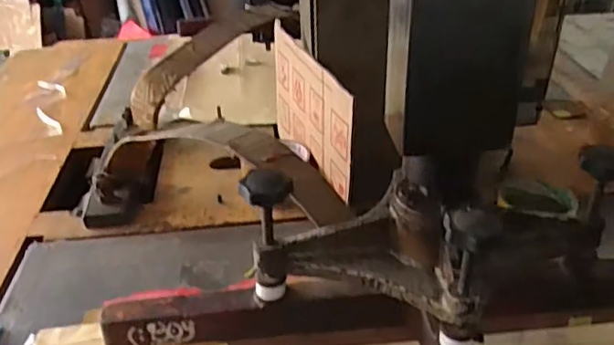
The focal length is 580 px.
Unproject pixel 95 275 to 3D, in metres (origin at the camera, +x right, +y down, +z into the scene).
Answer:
(-0.213, 0.103, 0.586)

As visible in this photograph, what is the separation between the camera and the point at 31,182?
753 millimetres

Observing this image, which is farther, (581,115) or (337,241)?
(581,115)

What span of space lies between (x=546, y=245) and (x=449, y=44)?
0.193 meters

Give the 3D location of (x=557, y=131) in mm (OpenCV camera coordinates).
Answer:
(364, -59, 847)

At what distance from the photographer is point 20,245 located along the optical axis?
2.092 ft

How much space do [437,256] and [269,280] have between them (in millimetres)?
122

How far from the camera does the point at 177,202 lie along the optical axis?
0.701m

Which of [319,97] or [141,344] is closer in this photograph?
[141,344]

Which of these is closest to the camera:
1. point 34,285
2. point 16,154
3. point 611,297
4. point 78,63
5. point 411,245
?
point 411,245

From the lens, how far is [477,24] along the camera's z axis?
326 mm

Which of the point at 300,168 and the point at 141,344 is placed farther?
the point at 300,168

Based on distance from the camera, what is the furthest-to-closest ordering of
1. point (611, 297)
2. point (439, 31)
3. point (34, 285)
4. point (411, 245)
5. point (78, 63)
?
point (78, 63)
point (34, 285)
point (611, 297)
point (411, 245)
point (439, 31)

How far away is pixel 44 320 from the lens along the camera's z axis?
1.745ft

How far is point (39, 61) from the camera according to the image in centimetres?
119.4

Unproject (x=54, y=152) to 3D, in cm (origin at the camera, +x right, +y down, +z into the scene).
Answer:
(-35.8, -2.8, 82.7)

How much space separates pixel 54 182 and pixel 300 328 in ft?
1.506

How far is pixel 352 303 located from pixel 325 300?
2.0cm

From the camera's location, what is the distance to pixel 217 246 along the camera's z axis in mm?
611

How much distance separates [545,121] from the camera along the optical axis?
2.839ft

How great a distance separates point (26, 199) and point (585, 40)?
1065 mm

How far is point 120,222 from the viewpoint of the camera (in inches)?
26.29

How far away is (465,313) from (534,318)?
0.472 feet
